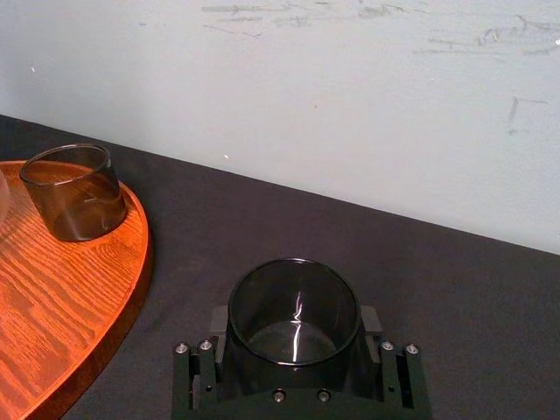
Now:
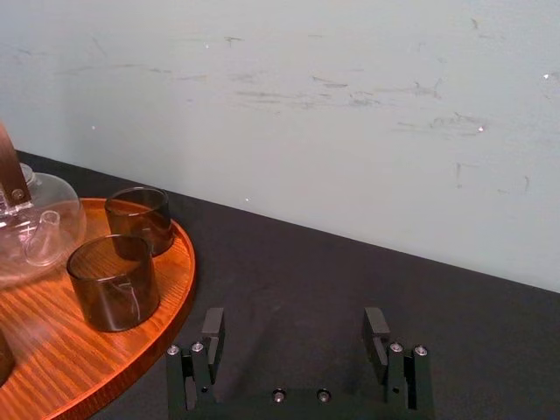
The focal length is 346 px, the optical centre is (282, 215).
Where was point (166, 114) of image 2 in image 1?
[115, 45]
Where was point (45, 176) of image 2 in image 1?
out of view
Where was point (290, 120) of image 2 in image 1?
[275, 45]
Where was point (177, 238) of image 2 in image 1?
[131, 210]
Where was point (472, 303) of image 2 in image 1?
[526, 293]
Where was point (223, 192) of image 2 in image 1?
[196, 147]
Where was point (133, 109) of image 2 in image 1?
[74, 41]
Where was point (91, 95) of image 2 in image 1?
[18, 24]
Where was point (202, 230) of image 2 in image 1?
[167, 198]
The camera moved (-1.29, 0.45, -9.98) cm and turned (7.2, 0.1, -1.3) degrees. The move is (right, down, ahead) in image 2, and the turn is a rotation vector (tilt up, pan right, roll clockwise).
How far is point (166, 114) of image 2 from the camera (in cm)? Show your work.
In image 1: (115, 45)
Lens distortion: small
Without the rotation = (115, 45) rotated by (-7.2, -0.1, 1.3) degrees = (126, 93)
Disparity in x = 126 - 166 = -40 px
Pixels from centre = 126 - 282 = -156 px
Depth = (focal length × move right - pixels from centre × move ahead) / disparity = (346 × (-1.29) - (-156) × (-9.98)) / (-40) = (-446.34 - 1556.88) / (-40) = -2003.22 / (-40) = 50.1 cm
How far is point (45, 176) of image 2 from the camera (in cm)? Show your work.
In image 1: out of view, so can't triangulate
Estimated depth ≈ 37.6 cm
